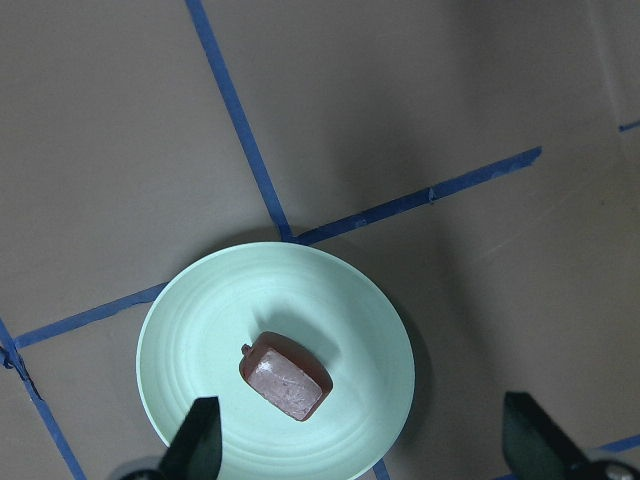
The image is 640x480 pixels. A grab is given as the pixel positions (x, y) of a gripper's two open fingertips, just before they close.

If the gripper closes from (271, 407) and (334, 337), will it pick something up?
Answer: Yes

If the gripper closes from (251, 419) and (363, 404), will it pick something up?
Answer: No

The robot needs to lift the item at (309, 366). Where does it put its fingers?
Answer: [[237, 326], [336, 394]]

